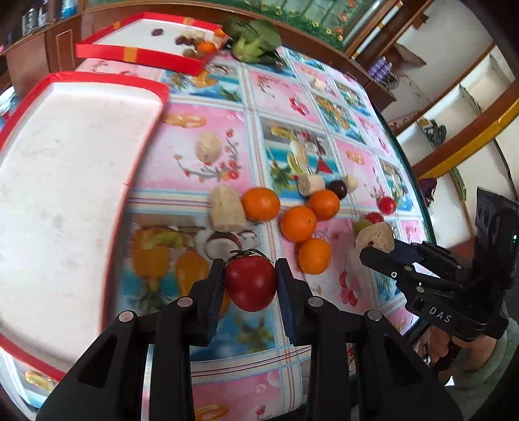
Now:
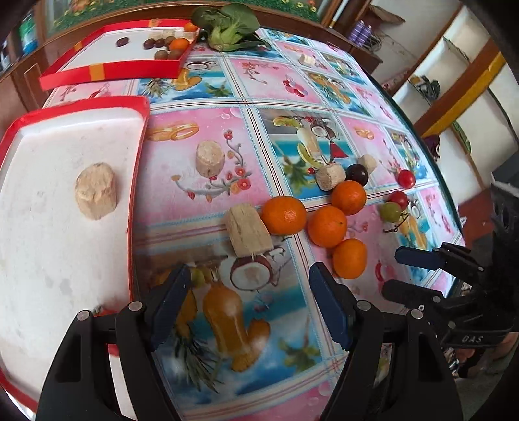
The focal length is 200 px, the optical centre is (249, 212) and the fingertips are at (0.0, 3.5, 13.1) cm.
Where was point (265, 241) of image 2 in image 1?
[240, 218]
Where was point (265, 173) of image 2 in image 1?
[254, 170]
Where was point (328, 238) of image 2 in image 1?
[297, 233]
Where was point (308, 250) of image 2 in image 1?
[278, 241]
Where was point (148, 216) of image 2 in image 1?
[147, 181]
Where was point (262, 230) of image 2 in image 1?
[238, 209]
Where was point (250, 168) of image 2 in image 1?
[242, 163]
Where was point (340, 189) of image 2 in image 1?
[317, 195]
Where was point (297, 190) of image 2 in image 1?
[278, 191]
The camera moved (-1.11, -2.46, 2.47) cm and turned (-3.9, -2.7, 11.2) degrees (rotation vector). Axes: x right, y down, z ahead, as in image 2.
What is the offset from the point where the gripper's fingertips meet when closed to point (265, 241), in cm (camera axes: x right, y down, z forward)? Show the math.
In image 1: (240, 218)
Lens distortion: small
Without the rotation = (240, 218) rotated by (3.9, 2.7, -11.2) degrees = (249, 205)
Disparity in y = 205 - 241 = -36 px
Pixels from centre = 205 - 212 = -7 px
Depth = (focal length * move down - pixels from centre * move ahead) / disparity = (200 * (-2.46) - (-7) * 2.47) / (-36) = (-492 - (-17.29)) / (-36) = -474.71 / (-36) = 13.2 cm
Right of the camera = (x - centre x) * depth / focal length = (265 - 249) * 13.2 / 200 = 1.1 cm
Down from the camera = (y - centre y) * depth / focal length = (241 - 212) * 13.2 / 200 = 1.9 cm
Offset = (right, down, depth) - fingertips = (1.1, 1.9, 13.2) - (0.0, 3.5, 13.1) = (1.1, -1.6, 0.1) cm
Would closing now pinch that exact spot? maybe
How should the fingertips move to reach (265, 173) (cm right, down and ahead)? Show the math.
In image 1: (254, 170)
Lens distortion: small
Without the rotation = (254, 170) rotated by (3.9, 2.7, -11.2) degrees = (254, 154)
Disparity in y = 154 - 173 = -19 px
Pixels from centre = 154 - 212 = -58 px
Depth = (focal length * move down - pixels from centre * move ahead) / disparity = (200 * (-2.46) - (-58) * 2.47) / (-19) = (-492 - (-143.26)) / (-19) = -348.74 / (-19) = 18.4 cm
Right of the camera = (x - centre x) * depth / focal length = (265 - 249) * 18.4 / 200 = 1.5 cm
Down from the camera = (y - centre y) * depth / focal length = (173 - 212) * 18.4 / 200 = -3.6 cm
Offset = (right, down, depth) - fingertips = (1.5, -3.6, 18.4) - (0.0, 3.5, 13.1) = (1.5, -7.1, 5.3) cm
Would closing now pinch that exact spot? no
